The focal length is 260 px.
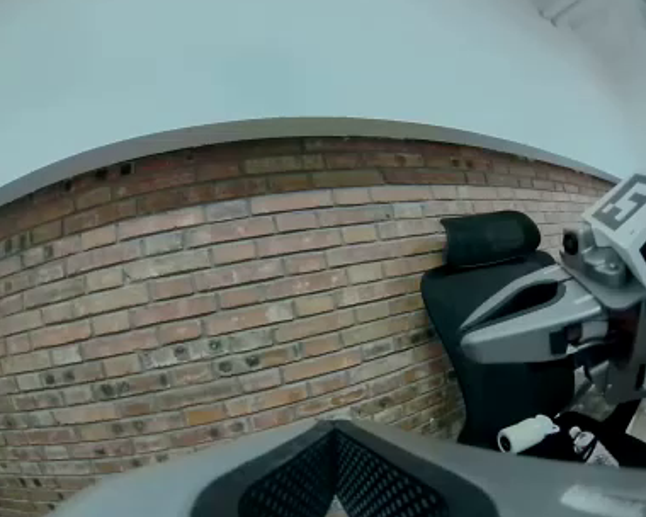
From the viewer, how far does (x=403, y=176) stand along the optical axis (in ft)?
2.686

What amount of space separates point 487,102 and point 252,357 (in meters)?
1.155

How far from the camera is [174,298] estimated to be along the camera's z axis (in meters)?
0.606

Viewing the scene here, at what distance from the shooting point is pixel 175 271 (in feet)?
2.018

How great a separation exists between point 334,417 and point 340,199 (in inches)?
25.75

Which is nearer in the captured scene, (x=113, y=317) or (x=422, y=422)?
(x=113, y=317)

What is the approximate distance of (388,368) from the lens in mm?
737

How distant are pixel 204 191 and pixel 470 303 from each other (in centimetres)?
79.0

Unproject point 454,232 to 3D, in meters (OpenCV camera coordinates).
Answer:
(0.358, -0.079, 0.661)

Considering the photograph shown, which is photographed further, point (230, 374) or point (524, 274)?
point (524, 274)

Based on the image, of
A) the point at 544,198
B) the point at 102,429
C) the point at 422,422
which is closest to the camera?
the point at 102,429

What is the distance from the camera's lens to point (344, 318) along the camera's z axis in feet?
2.353

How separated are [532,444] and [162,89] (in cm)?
138.2

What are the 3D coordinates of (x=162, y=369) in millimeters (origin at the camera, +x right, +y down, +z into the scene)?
(-433, 285, 573)

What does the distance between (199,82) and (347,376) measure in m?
0.876

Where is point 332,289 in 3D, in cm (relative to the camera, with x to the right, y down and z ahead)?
(2.7, 8.8, 71.7)

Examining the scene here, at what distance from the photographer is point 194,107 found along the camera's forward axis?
0.528m

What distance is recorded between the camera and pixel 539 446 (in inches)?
20.12

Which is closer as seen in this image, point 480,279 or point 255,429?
point 255,429

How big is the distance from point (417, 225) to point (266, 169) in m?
0.496

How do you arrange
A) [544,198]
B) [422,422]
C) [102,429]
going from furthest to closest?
[544,198]
[422,422]
[102,429]

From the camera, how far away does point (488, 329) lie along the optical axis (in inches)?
6.50

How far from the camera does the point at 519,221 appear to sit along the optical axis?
69.1 cm
